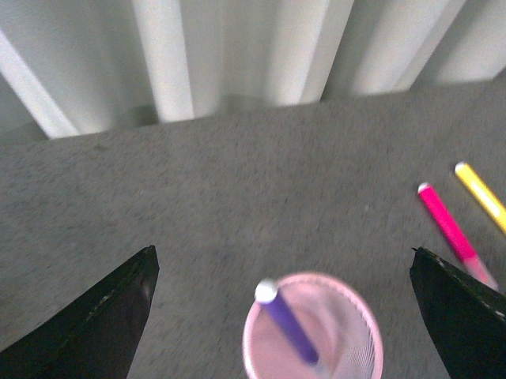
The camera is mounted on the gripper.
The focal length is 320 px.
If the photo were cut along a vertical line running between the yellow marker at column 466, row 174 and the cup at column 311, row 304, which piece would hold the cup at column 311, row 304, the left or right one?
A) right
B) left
B)
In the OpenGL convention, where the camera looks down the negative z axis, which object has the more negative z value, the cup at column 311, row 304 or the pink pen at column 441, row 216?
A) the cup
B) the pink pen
B)
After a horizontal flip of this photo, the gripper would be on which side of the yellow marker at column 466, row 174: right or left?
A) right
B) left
A)
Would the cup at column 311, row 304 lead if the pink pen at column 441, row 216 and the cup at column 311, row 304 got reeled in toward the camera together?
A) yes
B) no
A)
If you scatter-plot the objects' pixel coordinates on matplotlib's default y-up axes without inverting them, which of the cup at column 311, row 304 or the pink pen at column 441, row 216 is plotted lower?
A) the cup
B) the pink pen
B)
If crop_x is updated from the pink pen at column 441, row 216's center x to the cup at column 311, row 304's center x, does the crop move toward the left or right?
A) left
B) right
A)
